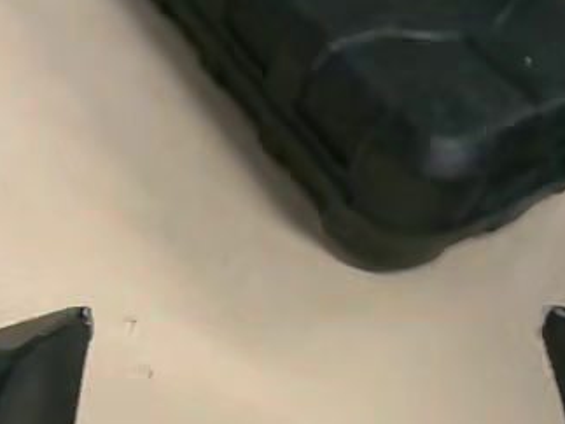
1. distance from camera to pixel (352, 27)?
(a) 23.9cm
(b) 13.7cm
(a) 23.9cm
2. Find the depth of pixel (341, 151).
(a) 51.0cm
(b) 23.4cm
(b) 23.4cm
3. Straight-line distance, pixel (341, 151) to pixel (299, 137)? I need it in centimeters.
2.0cm
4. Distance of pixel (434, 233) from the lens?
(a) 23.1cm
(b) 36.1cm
(a) 23.1cm
